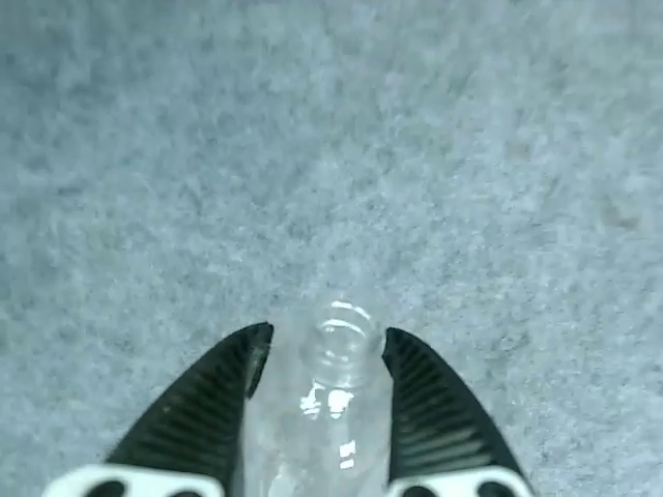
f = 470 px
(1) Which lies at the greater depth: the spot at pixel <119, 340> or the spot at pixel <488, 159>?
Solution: My answer is the spot at pixel <119, 340>.
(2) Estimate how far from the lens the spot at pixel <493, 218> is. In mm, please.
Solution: The spot at pixel <493, 218> sits about 167 mm away.
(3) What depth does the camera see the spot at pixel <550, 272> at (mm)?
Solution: Roughly 174 mm from the viewpoint.
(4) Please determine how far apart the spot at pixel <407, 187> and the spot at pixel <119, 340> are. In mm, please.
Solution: Roughly 126 mm in a straight line.
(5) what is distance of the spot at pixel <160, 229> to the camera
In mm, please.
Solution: Close to 168 mm.
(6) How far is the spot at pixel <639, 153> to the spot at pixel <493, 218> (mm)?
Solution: ~52 mm
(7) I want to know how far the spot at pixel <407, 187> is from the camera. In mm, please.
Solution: Maybe 163 mm.
